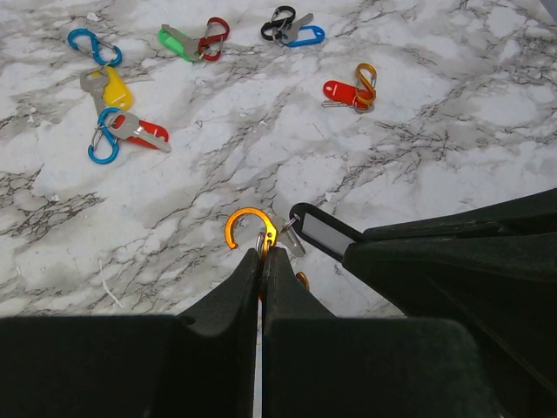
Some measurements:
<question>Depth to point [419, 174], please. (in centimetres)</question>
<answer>Looking through the camera, point [419, 174] is about 32.6 centimetres away.</answer>
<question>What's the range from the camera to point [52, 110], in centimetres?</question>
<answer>The camera is separated from point [52, 110] by 29.0 centimetres.</answer>
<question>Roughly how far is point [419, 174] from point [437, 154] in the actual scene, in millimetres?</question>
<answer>The actual distance between point [419, 174] and point [437, 154] is close to 32 millimetres.</answer>
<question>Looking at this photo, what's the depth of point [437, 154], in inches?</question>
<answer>Point [437, 154] sits 13.2 inches from the camera.</answer>
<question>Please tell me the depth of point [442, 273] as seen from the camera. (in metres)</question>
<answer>The camera sees point [442, 273] at a depth of 0.110 metres.</answer>
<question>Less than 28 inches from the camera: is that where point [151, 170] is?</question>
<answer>yes</answer>
